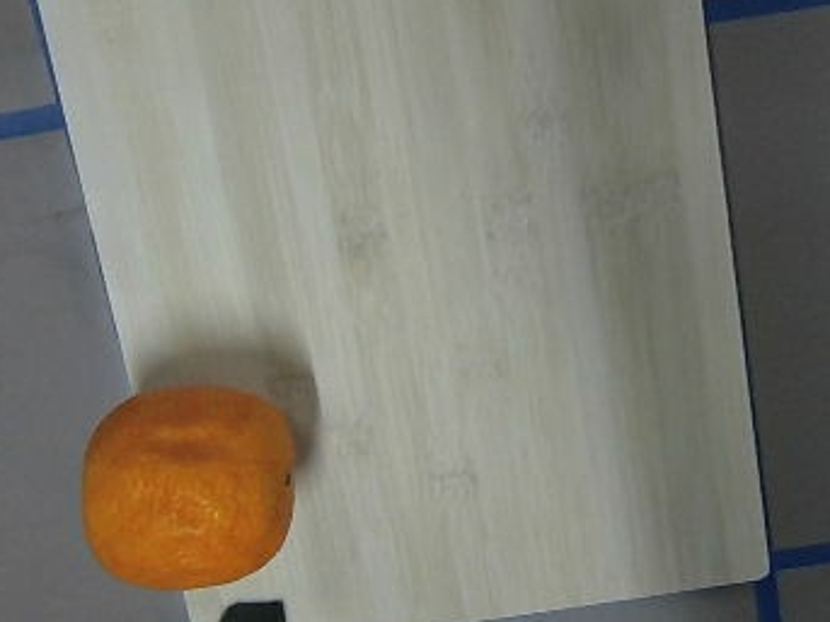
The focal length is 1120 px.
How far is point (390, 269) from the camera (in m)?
0.439
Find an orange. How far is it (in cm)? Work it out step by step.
Position in the image: (185, 477)
Opposite edges: (83, 487), (294, 487)
Span in pixels = 294 - 83 = 211 px
Physical span: about 7.2 cm
Depth = focal length * physical span / span in pixels = 1120 * 7.2 / 211 = 38.2 cm
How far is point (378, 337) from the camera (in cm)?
44.5
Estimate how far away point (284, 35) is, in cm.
41.7
